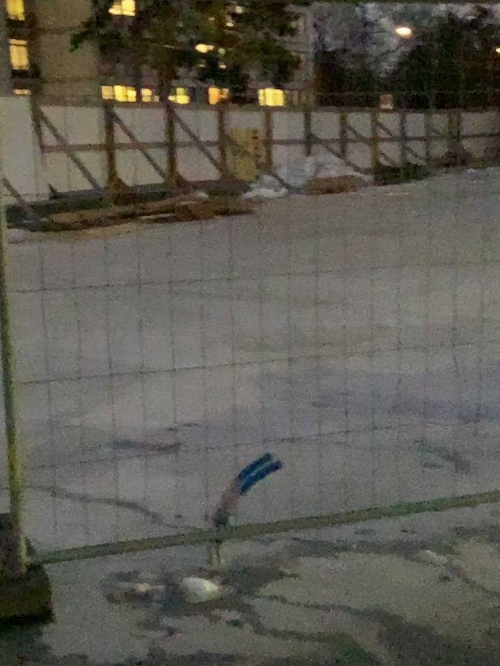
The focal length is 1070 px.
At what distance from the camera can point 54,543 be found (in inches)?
154

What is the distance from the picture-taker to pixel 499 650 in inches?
125

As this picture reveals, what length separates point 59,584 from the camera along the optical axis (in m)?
3.61

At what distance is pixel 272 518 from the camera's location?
4.22 m

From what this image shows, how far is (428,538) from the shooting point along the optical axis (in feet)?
13.2

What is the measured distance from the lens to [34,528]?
13.1 ft

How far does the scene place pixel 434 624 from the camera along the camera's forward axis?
131 inches
